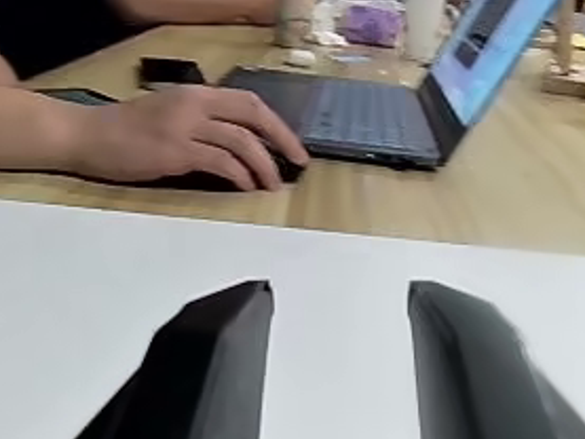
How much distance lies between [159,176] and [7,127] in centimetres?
9.8

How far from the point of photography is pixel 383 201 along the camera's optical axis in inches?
16.60

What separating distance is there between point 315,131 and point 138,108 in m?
0.16

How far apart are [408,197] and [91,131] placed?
0.692 ft

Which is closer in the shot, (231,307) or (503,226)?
(231,307)

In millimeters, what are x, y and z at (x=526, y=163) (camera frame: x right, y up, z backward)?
(198, 47, -531)

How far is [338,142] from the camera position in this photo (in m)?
0.50

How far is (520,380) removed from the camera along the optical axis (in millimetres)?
67

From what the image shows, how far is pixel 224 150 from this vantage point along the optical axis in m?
0.42

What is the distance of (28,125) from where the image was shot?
40.9 cm

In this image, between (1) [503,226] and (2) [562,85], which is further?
(2) [562,85]

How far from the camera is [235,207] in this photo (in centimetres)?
39.7

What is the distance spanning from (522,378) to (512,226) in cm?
35.5

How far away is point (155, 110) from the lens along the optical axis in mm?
411

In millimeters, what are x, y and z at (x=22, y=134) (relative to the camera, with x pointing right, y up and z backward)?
(-169, 53, -408)

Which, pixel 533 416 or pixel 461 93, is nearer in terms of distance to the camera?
pixel 533 416

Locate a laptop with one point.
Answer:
[442, 72]

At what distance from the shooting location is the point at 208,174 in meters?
0.41
